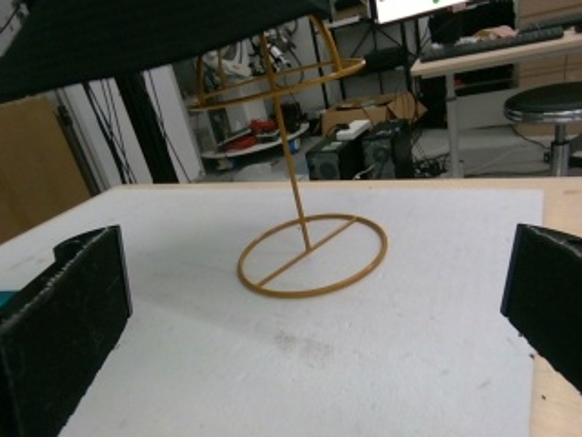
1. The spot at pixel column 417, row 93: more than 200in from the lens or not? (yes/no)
no
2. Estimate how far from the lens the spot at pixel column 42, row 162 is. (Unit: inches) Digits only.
82.1
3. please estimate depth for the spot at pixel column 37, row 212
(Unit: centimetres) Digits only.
209.5
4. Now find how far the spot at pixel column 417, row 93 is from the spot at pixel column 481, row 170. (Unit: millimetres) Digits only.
1111
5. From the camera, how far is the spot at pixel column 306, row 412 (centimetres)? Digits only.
24.2
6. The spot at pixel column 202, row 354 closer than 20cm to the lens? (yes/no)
no
